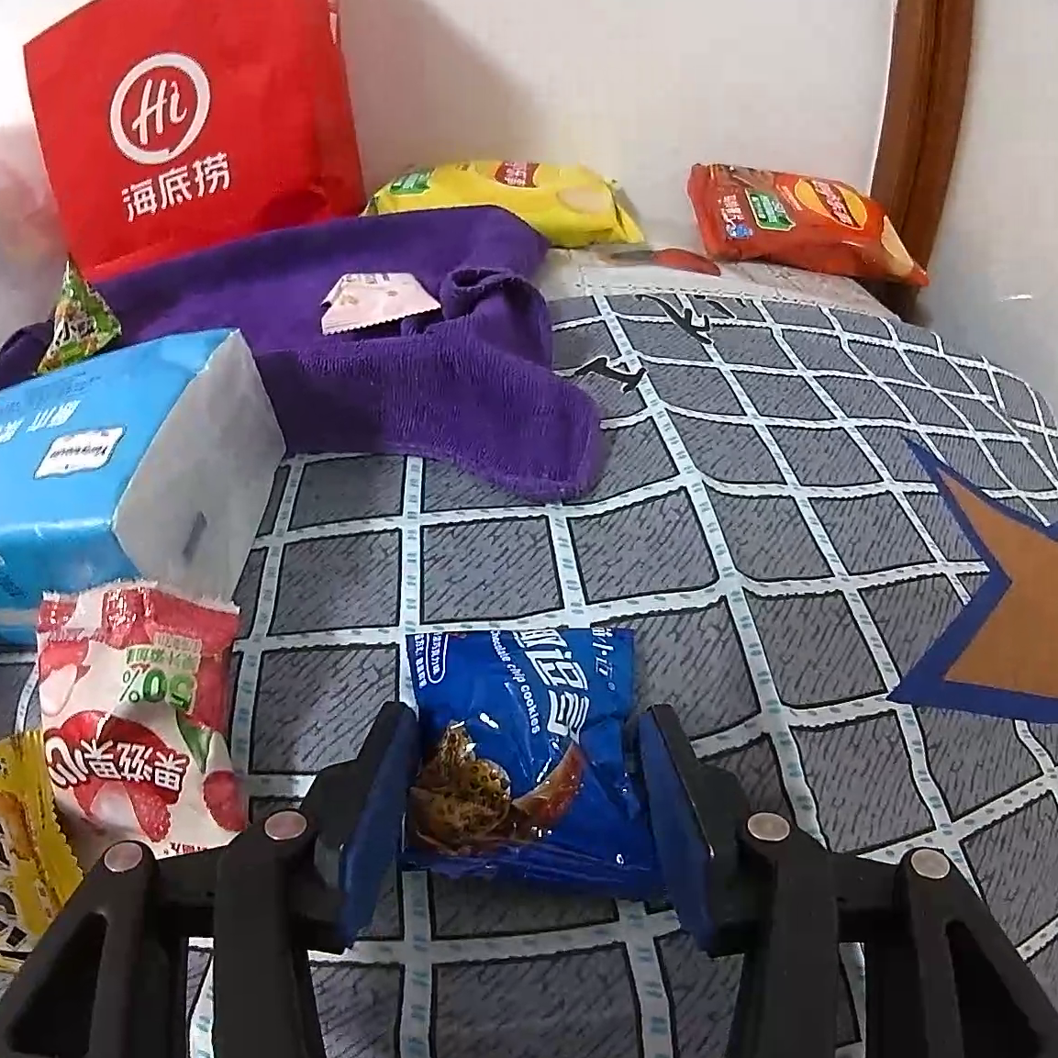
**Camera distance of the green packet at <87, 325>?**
About 25.1 centimeters from the camera.

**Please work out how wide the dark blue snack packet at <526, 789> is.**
Roughly 4.1 centimeters.

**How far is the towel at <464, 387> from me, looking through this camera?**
Depth: 16.7 centimeters.

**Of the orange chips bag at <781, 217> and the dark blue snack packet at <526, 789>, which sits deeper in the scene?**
Farther: the orange chips bag

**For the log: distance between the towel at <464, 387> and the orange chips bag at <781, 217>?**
approx 32.3 centimeters

